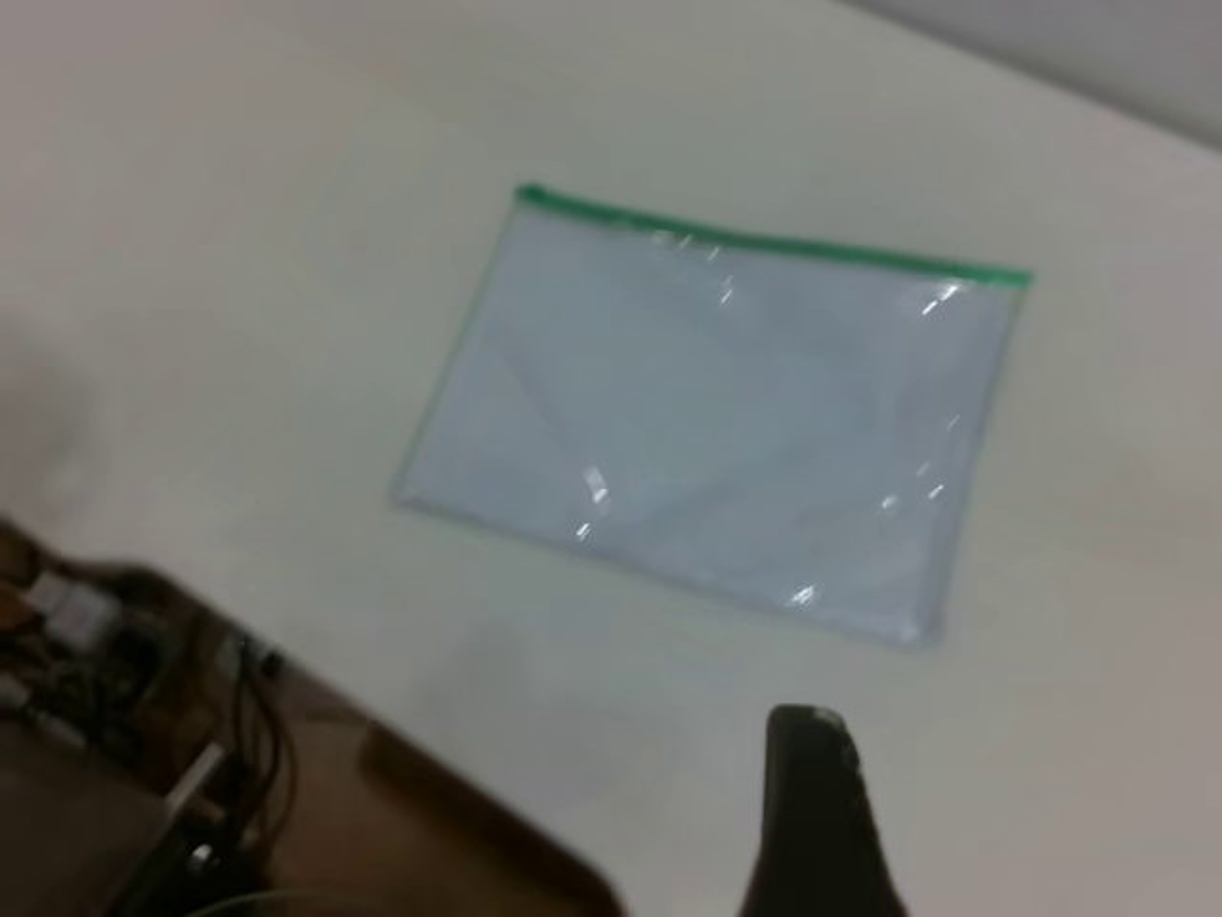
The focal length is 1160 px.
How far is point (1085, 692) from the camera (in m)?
0.58
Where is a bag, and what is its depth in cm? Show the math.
Location: (726, 411)
Endpoints: (463, 329), (975, 462)
Size in pixels = sqrt((975 - 463)^2 + (462 - 329)^2) = 529 px
Physical size: about 30.7 cm
Distance = focal length * physical size / size in pixels = 1160 * 30.7 / 529 = 67.3 cm
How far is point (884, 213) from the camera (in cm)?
70.8
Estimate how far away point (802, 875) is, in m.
0.09
